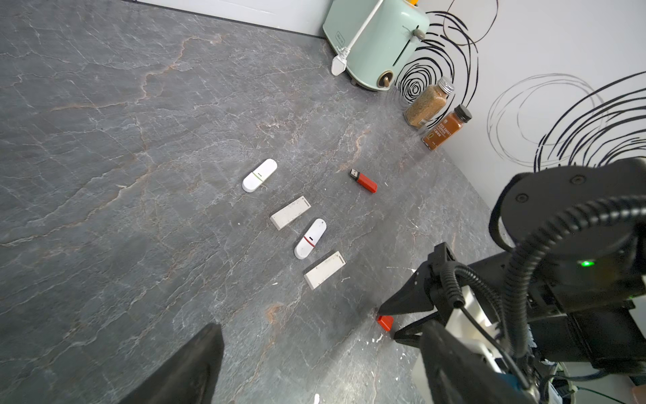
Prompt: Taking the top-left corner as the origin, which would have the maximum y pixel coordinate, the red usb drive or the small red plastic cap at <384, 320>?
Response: the small red plastic cap

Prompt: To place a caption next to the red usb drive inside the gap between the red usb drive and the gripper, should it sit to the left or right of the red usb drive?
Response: left

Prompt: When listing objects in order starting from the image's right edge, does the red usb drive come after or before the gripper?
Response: before

